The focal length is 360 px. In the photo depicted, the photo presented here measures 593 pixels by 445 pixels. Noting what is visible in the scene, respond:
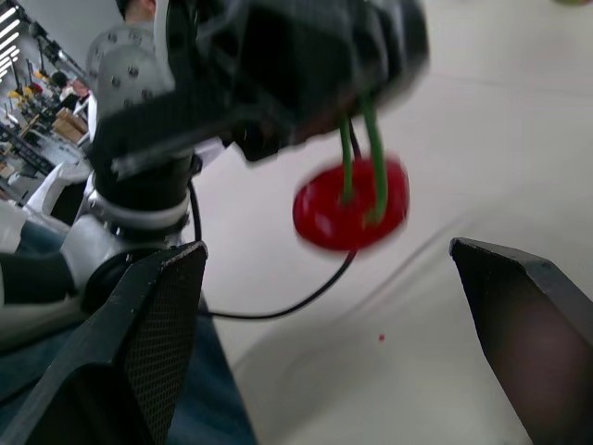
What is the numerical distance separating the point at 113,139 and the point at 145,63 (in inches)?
4.23

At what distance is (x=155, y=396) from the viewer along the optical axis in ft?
0.213

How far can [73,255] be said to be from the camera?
245 mm

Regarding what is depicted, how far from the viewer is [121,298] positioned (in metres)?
0.066

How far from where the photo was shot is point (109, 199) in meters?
0.235

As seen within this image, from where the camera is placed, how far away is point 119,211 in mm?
237

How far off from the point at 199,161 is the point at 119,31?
0.104 meters

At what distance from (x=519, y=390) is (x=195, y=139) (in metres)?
0.092

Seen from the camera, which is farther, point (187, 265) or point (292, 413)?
point (292, 413)

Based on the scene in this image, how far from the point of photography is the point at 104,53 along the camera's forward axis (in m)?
0.181

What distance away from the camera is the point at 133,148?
9.4cm

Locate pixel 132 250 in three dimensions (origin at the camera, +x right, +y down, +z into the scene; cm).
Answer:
(-10.9, 1.8, 24.3)

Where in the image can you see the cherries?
[349, 201]

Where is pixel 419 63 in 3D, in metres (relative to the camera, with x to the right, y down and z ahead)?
(0.022, -0.029, 0.066)

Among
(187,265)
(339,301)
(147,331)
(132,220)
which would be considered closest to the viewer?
(147,331)

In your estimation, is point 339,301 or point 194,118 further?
point 339,301

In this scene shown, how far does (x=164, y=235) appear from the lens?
0.838 feet
